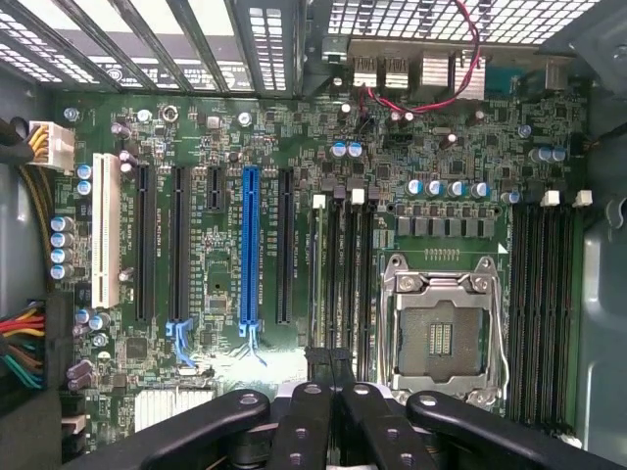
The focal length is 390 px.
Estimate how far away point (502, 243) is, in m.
0.238
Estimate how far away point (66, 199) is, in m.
0.225
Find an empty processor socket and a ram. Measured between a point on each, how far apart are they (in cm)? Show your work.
Empty processor socket: pixel (440, 338), depth ≈ 23.6 cm
Ram: pixel (315, 275), depth ≈ 23.2 cm
Gap in the image plane ≈ 8.6 cm
Depth gap = 23.6 - 23.2 = 0.4 cm
Distance = sqrt(gap in the image plane^2 + depth gap^2) = sqrt(8.6^2 + 0.4^2) = 8.6 cm
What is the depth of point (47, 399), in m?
0.195
